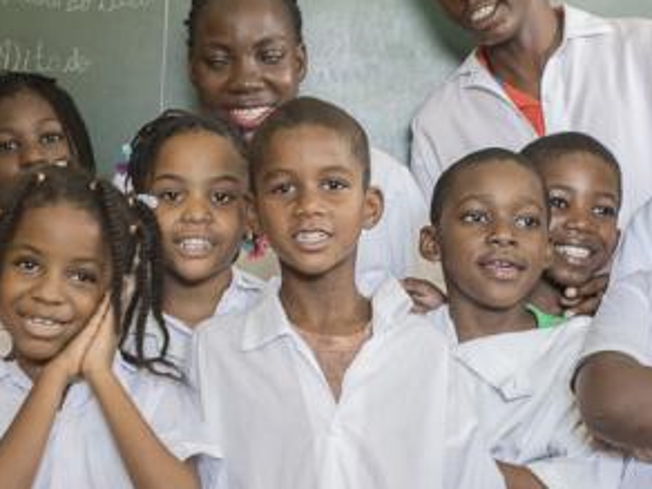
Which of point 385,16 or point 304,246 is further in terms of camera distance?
point 385,16

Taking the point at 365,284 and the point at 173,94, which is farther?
the point at 173,94

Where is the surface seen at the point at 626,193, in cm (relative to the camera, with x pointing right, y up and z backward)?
(59, 10, -340)

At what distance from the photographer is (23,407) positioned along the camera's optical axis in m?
2.32

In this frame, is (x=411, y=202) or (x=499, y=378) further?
(x=411, y=202)

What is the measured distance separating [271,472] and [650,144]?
132cm

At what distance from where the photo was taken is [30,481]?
2.29 m

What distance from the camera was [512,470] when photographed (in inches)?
101

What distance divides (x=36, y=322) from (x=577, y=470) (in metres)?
0.83

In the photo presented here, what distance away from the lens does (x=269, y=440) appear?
246 centimetres

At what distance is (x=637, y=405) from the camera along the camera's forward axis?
7.89 ft

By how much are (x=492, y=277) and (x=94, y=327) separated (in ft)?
2.02

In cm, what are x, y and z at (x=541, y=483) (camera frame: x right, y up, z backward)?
(32, -35, -255)

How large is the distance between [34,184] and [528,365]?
2.59 feet

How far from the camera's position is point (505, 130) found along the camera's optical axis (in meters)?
3.44

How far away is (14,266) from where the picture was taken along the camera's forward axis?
2.41 m

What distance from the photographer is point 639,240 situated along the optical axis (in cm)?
297

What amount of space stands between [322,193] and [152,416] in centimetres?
41

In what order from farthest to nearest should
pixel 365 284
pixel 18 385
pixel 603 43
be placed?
pixel 603 43, pixel 365 284, pixel 18 385

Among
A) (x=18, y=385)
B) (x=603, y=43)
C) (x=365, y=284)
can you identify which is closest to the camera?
(x=18, y=385)

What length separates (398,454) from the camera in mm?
2451

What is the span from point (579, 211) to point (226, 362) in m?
0.68

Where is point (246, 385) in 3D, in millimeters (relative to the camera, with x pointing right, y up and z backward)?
(-115, -204, -2490)
